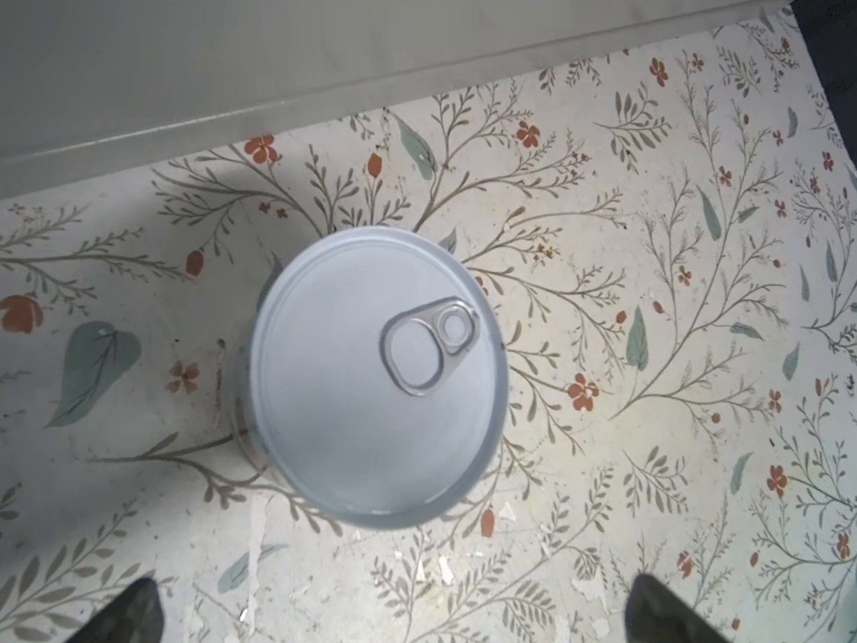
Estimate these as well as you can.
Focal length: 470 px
From the fingertips, the distance to the lone tin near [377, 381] comes to 5.0cm.
